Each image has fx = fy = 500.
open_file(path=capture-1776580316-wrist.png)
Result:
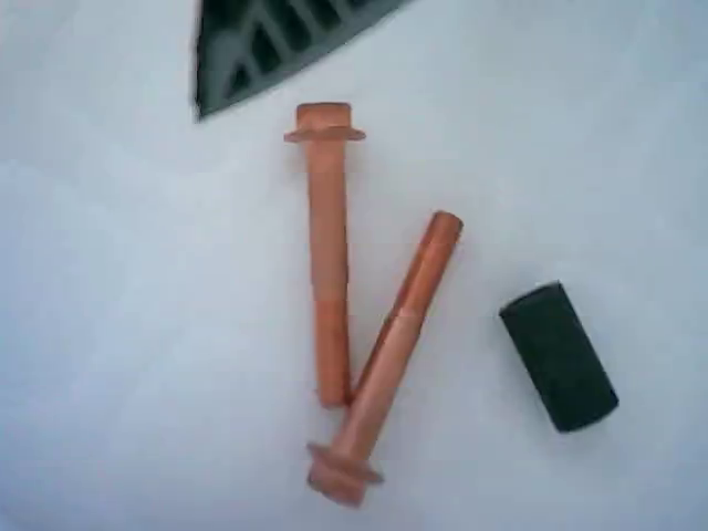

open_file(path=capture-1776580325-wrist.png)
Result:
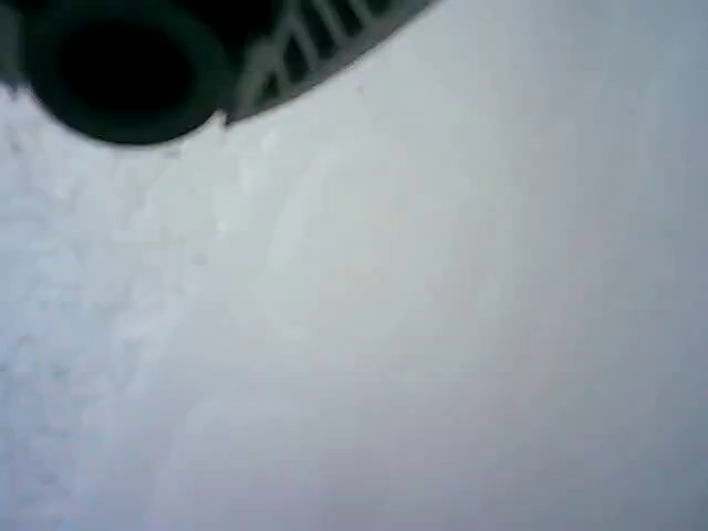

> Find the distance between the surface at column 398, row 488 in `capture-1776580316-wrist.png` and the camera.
I'd say 284mm.
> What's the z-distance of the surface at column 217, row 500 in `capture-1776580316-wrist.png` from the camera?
The camera is 278mm from the surface at column 217, row 500 in `capture-1776580316-wrist.png`.
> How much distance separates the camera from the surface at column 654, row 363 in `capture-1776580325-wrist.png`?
About 273mm from the camera.
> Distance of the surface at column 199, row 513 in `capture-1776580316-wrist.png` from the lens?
That's 277mm.
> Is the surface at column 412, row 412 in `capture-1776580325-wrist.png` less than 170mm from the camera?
No
